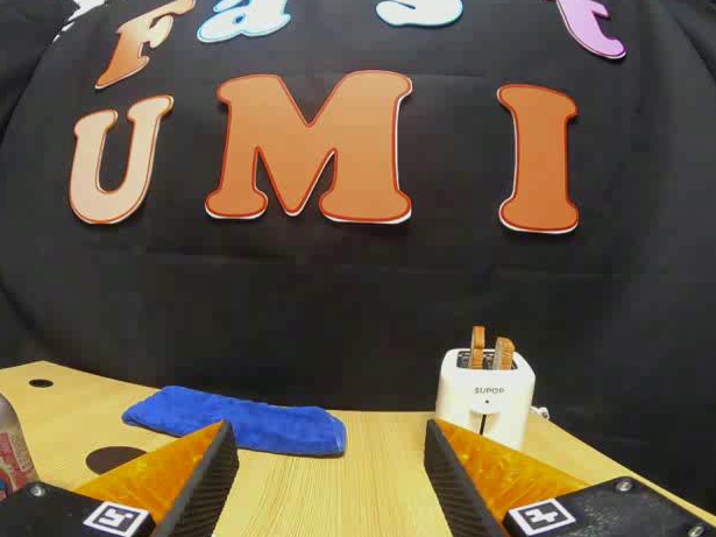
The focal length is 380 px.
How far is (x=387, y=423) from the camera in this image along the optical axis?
0.594 metres

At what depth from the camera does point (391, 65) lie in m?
0.566

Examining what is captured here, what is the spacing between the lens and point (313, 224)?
0.597 m

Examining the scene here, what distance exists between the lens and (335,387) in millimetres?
619

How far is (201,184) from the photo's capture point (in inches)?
24.18

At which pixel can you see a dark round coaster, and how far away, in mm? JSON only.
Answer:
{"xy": [114, 458], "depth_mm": 347}

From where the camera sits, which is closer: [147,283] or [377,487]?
[377,487]

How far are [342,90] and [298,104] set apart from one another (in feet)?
0.273

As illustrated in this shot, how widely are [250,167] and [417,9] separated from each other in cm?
49.2

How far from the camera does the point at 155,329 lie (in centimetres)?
62.9

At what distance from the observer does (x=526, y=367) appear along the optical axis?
41.9 cm

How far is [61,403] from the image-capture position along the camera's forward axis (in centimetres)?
45.7

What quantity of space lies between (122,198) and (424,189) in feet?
1.890

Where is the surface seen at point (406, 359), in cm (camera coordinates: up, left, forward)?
(-17.2, -8.3, 60.2)

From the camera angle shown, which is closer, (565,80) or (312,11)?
(565,80)

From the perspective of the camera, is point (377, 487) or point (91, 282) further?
point (91, 282)

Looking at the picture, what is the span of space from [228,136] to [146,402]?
555 millimetres

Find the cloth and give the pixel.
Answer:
[236, 423]

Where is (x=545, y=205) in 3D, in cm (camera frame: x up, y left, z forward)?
(11.0, -29.7, 52.8)
